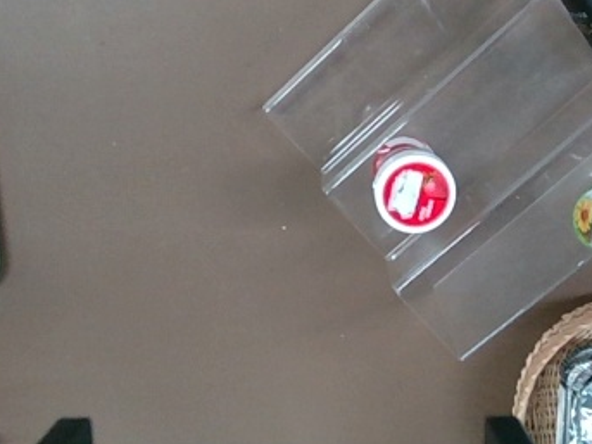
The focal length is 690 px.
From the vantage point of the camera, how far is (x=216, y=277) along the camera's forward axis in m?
0.64

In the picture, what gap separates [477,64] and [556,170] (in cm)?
11.4

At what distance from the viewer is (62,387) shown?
0.69 meters

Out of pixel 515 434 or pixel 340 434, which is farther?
pixel 340 434

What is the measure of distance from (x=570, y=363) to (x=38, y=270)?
1.580 feet

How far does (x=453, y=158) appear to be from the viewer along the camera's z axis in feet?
1.93

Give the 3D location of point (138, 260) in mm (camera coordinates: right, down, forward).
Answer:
(-143, 34, 639)

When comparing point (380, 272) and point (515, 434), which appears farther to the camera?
point (380, 272)

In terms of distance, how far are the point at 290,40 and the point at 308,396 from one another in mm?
337

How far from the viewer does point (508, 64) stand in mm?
563

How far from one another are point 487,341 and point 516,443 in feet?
1.65

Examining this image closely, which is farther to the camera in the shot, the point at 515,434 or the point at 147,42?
the point at 147,42

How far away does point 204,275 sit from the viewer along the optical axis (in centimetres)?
63.9

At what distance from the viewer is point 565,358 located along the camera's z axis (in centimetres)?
59.5

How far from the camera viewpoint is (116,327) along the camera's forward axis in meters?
0.66

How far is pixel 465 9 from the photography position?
1.806ft

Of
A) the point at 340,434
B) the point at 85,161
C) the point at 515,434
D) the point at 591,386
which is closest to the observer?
the point at 515,434

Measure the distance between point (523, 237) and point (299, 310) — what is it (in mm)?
216

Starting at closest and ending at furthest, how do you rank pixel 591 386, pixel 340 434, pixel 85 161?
pixel 591 386 → pixel 85 161 → pixel 340 434

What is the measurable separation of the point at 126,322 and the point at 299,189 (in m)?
0.21

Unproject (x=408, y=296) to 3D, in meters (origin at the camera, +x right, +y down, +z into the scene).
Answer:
(0.102, 0.067, 0.622)

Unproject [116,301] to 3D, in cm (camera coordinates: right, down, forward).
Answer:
(-16.7, 7.4, 65.5)

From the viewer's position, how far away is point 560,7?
0.54 metres
